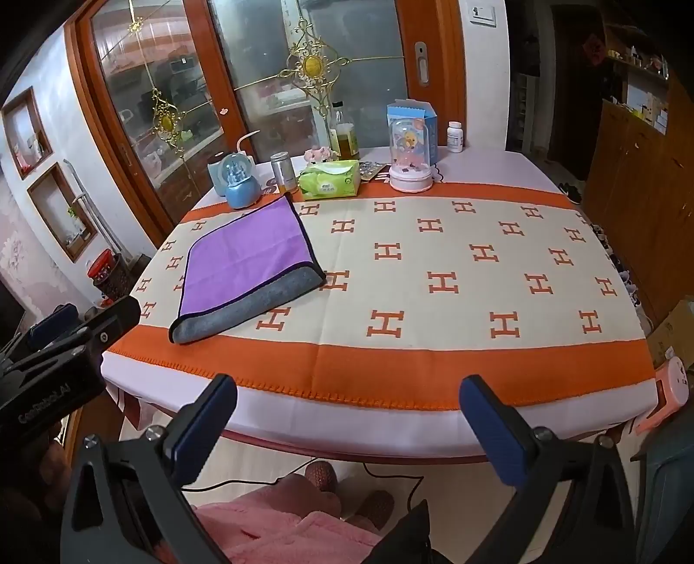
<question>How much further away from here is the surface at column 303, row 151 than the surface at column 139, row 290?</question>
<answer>0.368 m</answer>
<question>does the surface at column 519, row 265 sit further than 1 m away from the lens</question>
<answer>no</answer>
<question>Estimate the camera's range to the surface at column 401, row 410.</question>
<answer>0.287 m</answer>
